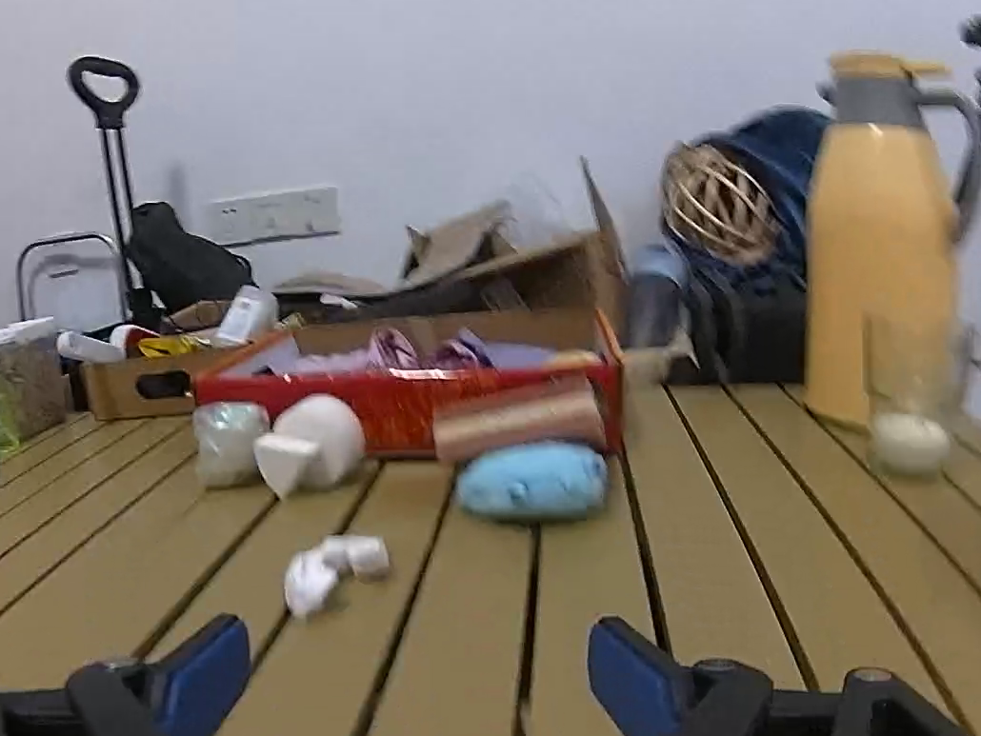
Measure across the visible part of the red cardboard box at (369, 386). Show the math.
Actual size: about 32.0 cm
Edges: (194, 392), (621, 378)
Apparent size = sqrt((621 - 194)^2 + (392 - 378)^2) = 427 px
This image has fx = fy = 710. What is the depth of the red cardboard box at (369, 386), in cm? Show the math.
Depth = focal length * actual size / apparent size = 710 * 32.0 / 427 = 53.2 cm
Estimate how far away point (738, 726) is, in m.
0.07
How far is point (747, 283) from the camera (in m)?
0.93
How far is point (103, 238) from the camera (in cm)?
126.7
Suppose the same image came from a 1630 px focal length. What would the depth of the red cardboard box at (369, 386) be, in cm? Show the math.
Depth = focal length * actual size / apparent size = 1630 * 32.0 / 427 = 122.2 cm
